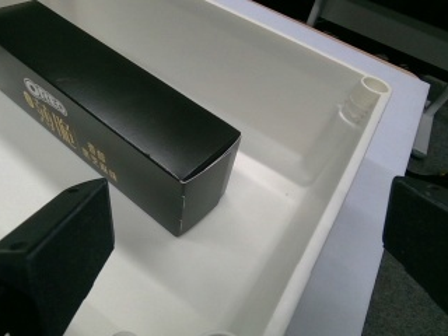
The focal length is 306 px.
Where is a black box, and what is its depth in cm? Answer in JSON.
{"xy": [108, 118], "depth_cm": 15.3}
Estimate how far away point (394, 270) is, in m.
1.038
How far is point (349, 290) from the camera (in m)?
0.182
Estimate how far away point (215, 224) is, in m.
0.190
